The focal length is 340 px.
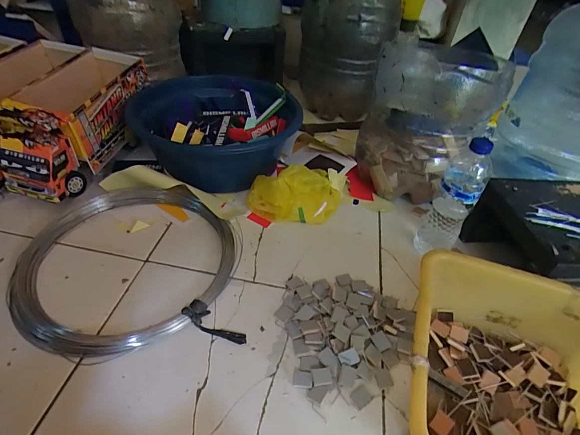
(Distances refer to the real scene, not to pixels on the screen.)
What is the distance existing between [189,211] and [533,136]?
811mm

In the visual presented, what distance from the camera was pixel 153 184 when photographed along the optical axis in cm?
65.9

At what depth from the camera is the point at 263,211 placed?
26.62 inches

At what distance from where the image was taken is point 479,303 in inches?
19.05

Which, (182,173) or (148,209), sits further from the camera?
(182,173)

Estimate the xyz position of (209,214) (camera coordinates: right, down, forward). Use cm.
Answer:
(-15.7, -0.6, 66.2)

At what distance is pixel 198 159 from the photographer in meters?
0.65

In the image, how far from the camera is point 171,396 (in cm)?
42.7

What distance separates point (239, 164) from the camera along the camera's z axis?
0.67 metres

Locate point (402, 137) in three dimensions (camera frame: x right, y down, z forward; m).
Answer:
(0.213, -0.152, 0.647)

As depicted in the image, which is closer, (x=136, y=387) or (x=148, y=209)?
(x=136, y=387)

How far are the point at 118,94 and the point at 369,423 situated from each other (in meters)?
0.72

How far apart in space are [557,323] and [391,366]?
0.755 feet

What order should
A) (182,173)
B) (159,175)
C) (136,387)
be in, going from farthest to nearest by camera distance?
(182,173) > (159,175) > (136,387)

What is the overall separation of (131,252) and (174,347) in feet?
0.66

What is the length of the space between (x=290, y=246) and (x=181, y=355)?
0.836 feet

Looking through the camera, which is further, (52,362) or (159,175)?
(159,175)

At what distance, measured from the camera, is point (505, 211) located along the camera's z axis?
1.884 feet

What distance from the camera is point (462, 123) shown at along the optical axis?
0.60 metres

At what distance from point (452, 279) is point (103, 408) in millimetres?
481

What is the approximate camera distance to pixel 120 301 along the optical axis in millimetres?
519

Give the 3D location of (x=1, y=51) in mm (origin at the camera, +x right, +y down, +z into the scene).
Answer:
(-654, -377, 772)

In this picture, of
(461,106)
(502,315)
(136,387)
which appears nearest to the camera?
(136,387)
